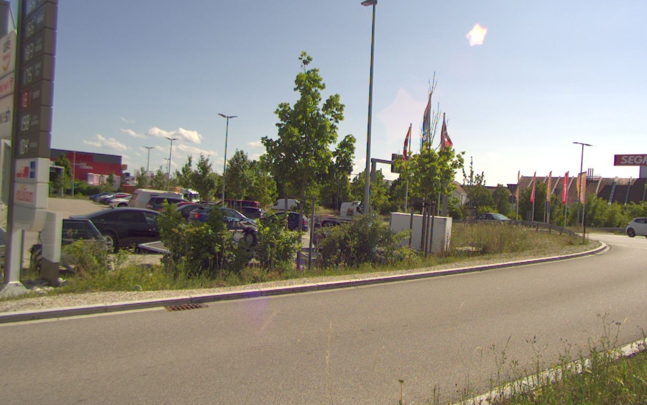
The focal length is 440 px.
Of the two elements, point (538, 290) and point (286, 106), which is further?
point (286, 106)

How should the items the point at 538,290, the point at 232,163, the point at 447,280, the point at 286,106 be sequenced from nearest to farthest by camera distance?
the point at 538,290 → the point at 447,280 → the point at 286,106 → the point at 232,163

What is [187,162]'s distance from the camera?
42069 mm

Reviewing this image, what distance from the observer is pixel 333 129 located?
466 inches

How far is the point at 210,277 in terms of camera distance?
8471 mm

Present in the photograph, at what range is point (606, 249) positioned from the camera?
46.9ft

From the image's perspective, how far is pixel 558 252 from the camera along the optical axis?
12461 mm

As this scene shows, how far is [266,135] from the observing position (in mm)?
11490

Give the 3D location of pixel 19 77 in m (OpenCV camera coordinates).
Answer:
(-5.20, -2.06, 7.76)

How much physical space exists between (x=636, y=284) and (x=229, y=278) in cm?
768

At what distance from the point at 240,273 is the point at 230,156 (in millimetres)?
24024

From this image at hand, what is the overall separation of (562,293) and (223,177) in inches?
1055

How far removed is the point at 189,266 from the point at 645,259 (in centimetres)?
1208

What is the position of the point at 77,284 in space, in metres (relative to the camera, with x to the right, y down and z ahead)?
(-3.90, 1.25, 7.14)

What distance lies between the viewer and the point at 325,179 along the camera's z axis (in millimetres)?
12059

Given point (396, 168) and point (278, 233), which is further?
point (396, 168)

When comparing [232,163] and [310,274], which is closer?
[310,274]

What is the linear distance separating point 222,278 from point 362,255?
466cm

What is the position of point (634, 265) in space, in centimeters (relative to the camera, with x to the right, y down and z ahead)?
(775, 151, 1053)

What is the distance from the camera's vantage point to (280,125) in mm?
11287

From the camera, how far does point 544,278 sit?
8.67 meters

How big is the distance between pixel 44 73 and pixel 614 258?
540 inches

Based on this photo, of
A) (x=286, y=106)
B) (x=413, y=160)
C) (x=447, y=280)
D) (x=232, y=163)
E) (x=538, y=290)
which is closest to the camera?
(x=538, y=290)
